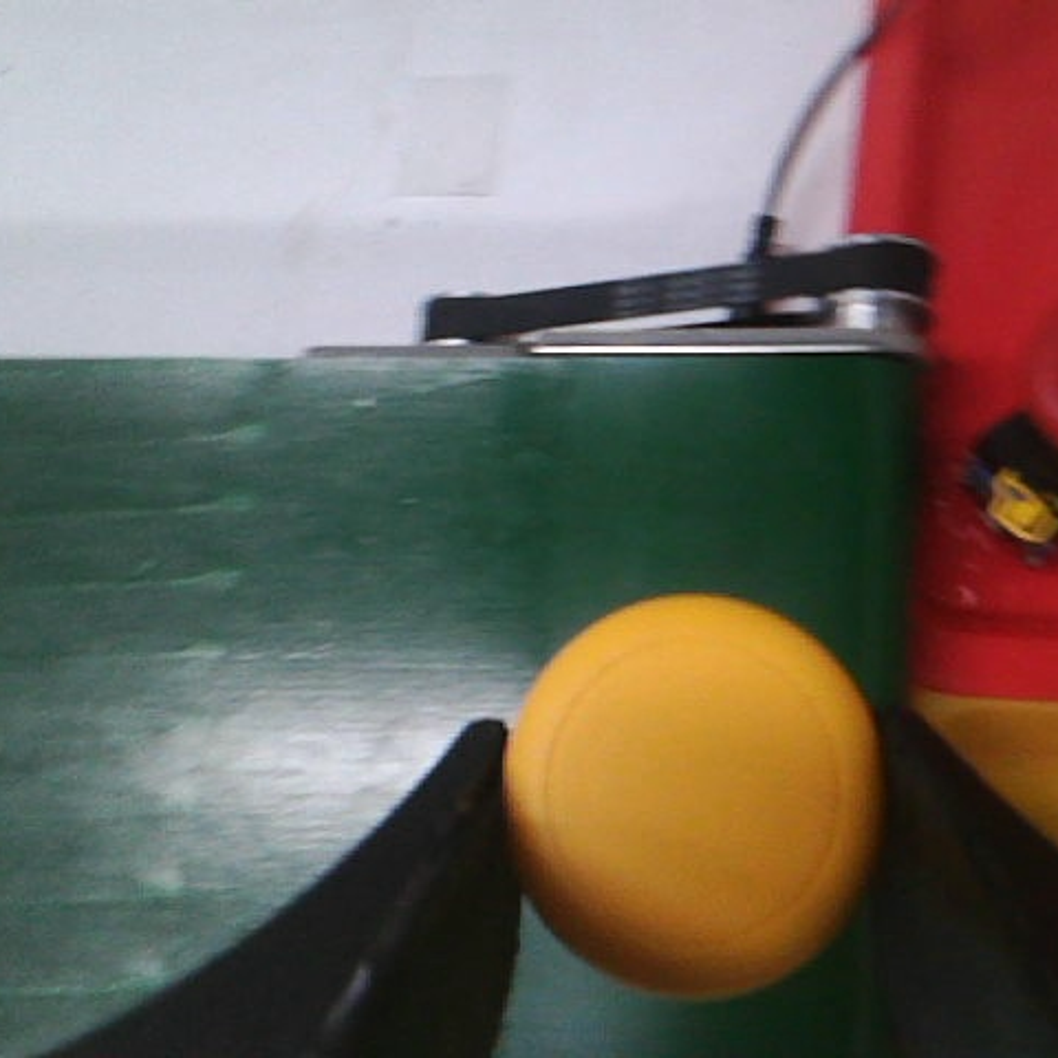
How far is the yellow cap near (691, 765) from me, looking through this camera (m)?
0.100 metres.
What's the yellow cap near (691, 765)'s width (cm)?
3.5 centimetres.
